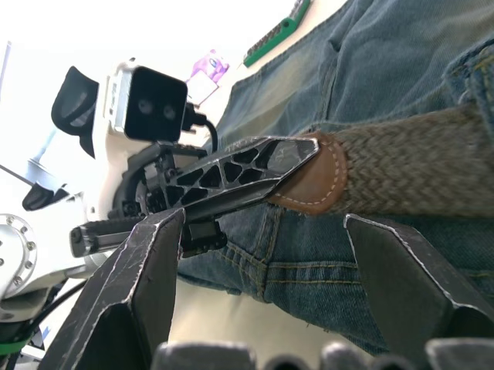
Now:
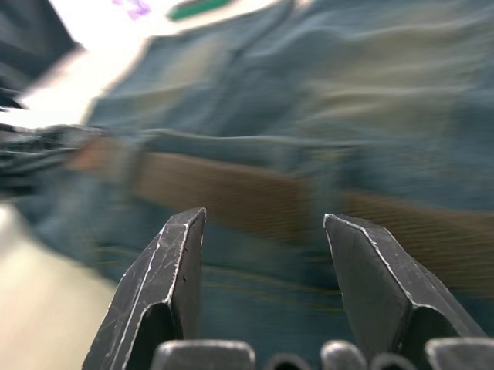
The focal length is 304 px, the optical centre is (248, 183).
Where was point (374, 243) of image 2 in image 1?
on the gripper
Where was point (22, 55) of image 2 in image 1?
hidden
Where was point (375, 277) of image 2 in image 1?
on the gripper
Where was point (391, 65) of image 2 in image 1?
out of view
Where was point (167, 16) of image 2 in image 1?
[244, 63]
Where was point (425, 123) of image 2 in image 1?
out of view
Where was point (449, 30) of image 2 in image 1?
out of view
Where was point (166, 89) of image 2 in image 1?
[265, 112]
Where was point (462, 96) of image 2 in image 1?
out of view
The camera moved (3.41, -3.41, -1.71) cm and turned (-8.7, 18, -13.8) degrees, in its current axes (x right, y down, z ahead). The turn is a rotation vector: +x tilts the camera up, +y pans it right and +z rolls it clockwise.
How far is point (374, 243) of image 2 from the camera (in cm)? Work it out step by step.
In image 1: it moves with the camera, so can't triangulate
Estimated depth: about 7.3 cm
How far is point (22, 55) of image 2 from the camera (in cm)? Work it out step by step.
In image 1: hidden, so can't triangulate
Estimated depth: about 86.5 cm
